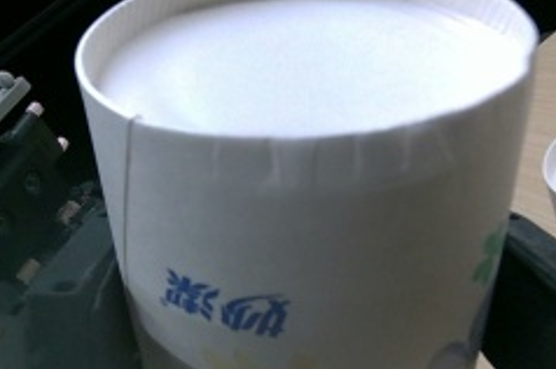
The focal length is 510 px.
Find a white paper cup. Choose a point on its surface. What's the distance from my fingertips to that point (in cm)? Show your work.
Where the fingertips would meet: pixel (296, 232), depth: about 11.2 cm
White paper cup: pixel (311, 157), depth: about 5.1 cm
Forward = object depth - fingertip depth = 5.1 - 11.2 = -6.1 cm
Right of the fingertips: about -0.3 cm
Down from the fingertips: about -1.1 cm
Distance = sqrt(forward^2 + right^2 + down^2) = sqrt((-6.1)^2 + (-0.3)^2 + (-1.1)^2) = 6.2 cm
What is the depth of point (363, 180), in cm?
5.3
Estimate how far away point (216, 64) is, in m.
0.07
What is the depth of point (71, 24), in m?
1.09
